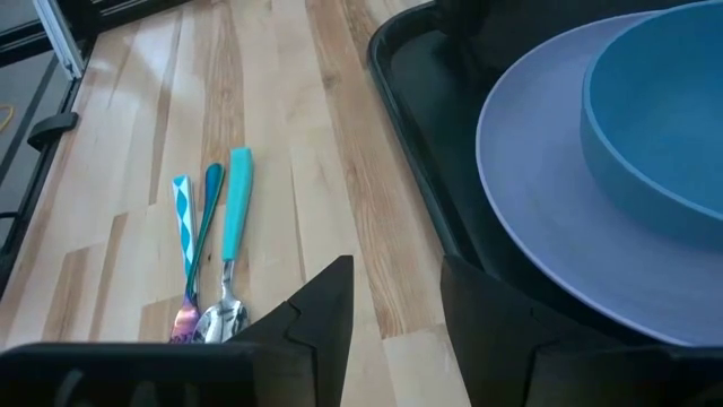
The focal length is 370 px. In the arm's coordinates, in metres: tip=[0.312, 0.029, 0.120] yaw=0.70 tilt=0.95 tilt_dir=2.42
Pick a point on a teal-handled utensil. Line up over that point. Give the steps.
Teal-handled utensil: at (224, 318)
Spot straight below the gripper: (425, 359)
Offset right in the picture ≈ -0.138 m
Offset up in the picture ≈ 0.032 m
Picture right, in the arm's axes = (cos(yaw), sin(yaw)) = (cos(0.70), sin(0.70)) = (0.765, 0.644)
Picture up, in the arm's axes = (-sin(yaw), cos(yaw)) = (-0.644, 0.765)
Move = offset right · picture right + offset up · picture up = -0.138 · (0.765, 0.644) + 0.032 · (-0.644, 0.765) = (-0.126, -0.064) m
Target = tip + move = (0.312, 0.029) + (-0.126, -0.064) = (0.186, -0.035) m
Length of the move = √((-0.126)² + (-0.064)²) = 0.141 m
Lined up before the move (within 0.02 m)? 0.141 ≥ 0.02, so no
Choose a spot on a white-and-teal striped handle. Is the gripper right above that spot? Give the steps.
White-and-teal striped handle: at (182, 181)
Spot straight below the gripper: (425, 359)
Offset right in the picture ≈ -0.205 m
Offset up in the picture ≈ 0.160 m
Picture right, in the arm's axes = (cos(yaw), sin(yaw)) = (cos(0.70), sin(0.70)) = (0.765, 0.644)
Picture up, in the arm's axes = (-sin(yaw), cos(yaw)) = (-0.644, 0.765)
Move = offset right · picture right + offset up · picture up = -0.205 · (0.765, 0.644) + 0.160 · (-0.644, 0.765) = (-0.260, -0.010) m
Target = tip + move = (0.312, 0.029) + (-0.260, -0.010) = (0.052, 0.019) m
Length of the move = √((-0.260)² + (-0.010)²) = 0.260 m
Lined up (within 0.02 m)? 0.260 ≥ 0.02, so no
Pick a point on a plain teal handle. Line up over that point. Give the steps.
Plain teal handle: at (242, 159)
Spot straight below the gripper: (425, 359)
Offset right in the picture ≈ -0.147 m
Offset up in the picture ≈ 0.172 m
Picture right, in the arm's axes = (cos(yaw), sin(yaw)) = (cos(0.70), sin(0.70)) = (0.765, 0.644)
Picture up, in the arm's axes = (-sin(yaw), cos(yaw)) = (-0.644, 0.765)
Move = offset right · picture right + offset up · picture up = -0.147 · (0.765, 0.644) + 0.172 · (-0.644, 0.765) = (-0.223, 0.037) m
Target = tip + move = (0.312, 0.029) + (-0.223, 0.037) = (0.089, 0.066) m
Length of the move = √((-0.223)² + 0.037²) = 0.226 m
Lined up before the move (within 0.02 m)? 0.226 ≥ 0.02, so no
